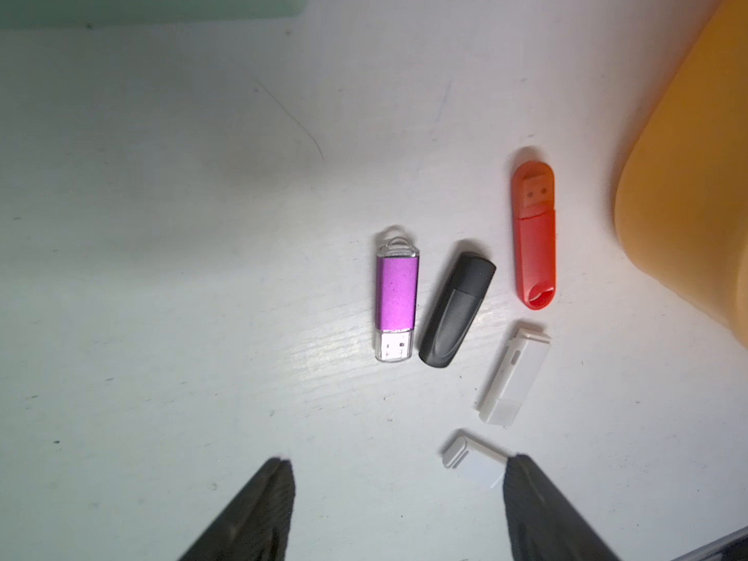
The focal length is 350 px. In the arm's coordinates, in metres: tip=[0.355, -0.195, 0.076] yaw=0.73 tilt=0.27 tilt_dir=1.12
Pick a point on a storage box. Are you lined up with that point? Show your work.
Storage box: at (690, 186)
Spot straight below the gripper: (366, 341)
Offset right in the picture ≈ 0.112 m
Offset up in the picture ≈ 0.065 m
Picture right, in the arm's axes = (cos(yaw), sin(yaw)) = (cos(0.73), sin(0.73)) = (0.745, 0.667)
Picture up, in the arm's axes = (-sin(yaw), cos(yaw)) = (-0.667, 0.745)
Move = offset right × picture right + offset up × picture up = 0.112 × (0.745, 0.667) + 0.065 × (-0.667, 0.745) = (0.040, 0.123) m
Goal = tip + move = (0.355, -0.195) + (0.040, 0.123) = (0.395, -0.072) m
Distance to move = √(0.040² + 0.123²) = 0.129 m
Lined up (within 0.02 m)? 0.129 ≥ 0.02, so no
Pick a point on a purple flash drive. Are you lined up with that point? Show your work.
Purple flash drive: at (396, 292)
Spot straight below the gripper: (366, 341)
Offset right in the picture ≈ 0.011 m
Offset up in the picture ≈ 0.025 m
Picture right, in the arm's axes = (cos(yaw), sin(yaw)) = (cos(0.73), sin(0.73)) = (0.745, 0.667)
Picture up, in the arm's axes = (-sin(yaw), cos(yaw)) = (-0.667, 0.745)
Move = offset right × picture right + offset up × picture up = 0.011 × (0.745, 0.667) + 0.025 × (-0.667, 0.745) = (-0.008, 0.026) m
Goal = tip + move = (0.355, -0.195) + (-0.008, 0.026) = (0.347, -0.169) m
Distance to move = √((-0.008)² + 0.026²) = 0.027 m
Lined up (within 0.02 m)? 0.027 ≥ 0.02, so no
